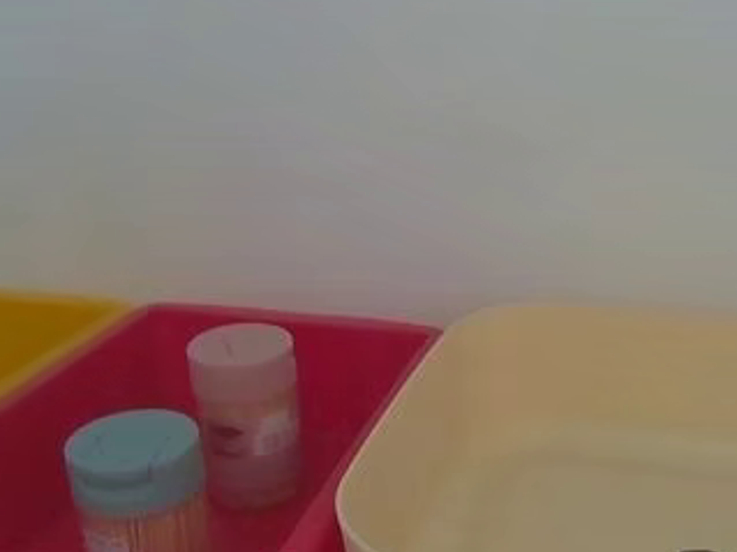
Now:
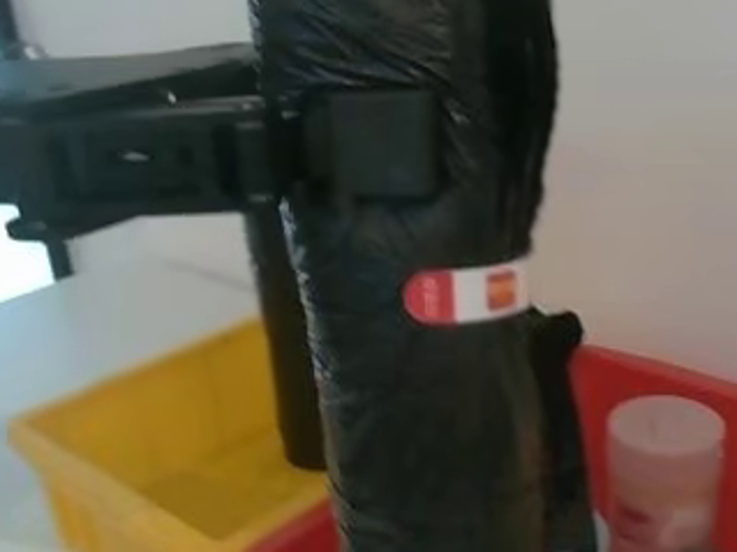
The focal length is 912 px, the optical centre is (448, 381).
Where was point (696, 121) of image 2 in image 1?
[223, 82]
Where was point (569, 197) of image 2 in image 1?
[116, 169]
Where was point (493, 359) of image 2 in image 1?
moved
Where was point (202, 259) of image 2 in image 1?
out of view
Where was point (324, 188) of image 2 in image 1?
moved
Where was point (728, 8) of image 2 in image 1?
out of view
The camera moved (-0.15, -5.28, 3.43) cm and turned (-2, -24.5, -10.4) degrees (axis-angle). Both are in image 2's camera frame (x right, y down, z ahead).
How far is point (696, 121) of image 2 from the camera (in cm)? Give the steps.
Same point in image 1: (223, 82)
Lens distortion: small
With the camera's turn undone = (223, 82) rotated by (2, 24.5, 10.4) degrees = (679, 46)
Disparity in y = 46 - 121 = -75 px
Pixels from centre = 46 - 381 = -335 px
Depth = (focal length * move down - pixels from centre * move ahead) / disparity = (912 * (-5.28) - (-335) * 3.43) / (-75) = (-4815.36 - (-1149.05)) / (-75) = -3666.31 / (-75) = 48.9 cm
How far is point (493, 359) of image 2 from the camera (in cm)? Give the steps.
Same point in image 1: it moved, so can't triangulate
Depth ~ 18.9 cm
